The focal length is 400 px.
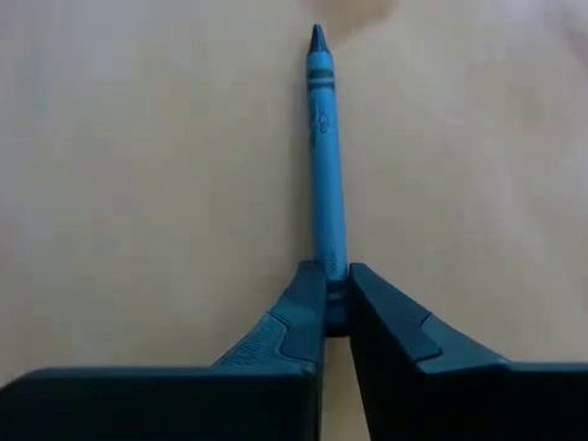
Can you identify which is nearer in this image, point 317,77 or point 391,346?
point 391,346

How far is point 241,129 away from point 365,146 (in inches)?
1.26

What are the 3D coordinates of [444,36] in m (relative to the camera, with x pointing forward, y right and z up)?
(0.107, 0.041, 0.050)

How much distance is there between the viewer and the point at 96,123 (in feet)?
0.336

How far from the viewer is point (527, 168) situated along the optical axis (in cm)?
10.2

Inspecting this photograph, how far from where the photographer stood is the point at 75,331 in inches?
3.73

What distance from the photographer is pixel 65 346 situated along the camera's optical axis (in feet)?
0.309

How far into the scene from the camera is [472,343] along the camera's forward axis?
0.212ft

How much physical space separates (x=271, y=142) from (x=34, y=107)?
61mm

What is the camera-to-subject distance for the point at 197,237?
98 mm

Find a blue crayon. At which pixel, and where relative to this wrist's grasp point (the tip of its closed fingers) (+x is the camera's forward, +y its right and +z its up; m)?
(322, 136), offset (-0.013, -0.007, 0.039)

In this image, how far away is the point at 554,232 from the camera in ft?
0.328

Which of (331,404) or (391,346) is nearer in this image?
(391,346)

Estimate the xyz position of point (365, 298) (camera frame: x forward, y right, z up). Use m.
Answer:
(0.083, 0.015, -0.016)

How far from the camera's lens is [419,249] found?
0.099m

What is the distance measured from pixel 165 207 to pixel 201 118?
0.080 ft

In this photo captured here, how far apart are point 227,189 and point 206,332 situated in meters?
0.035
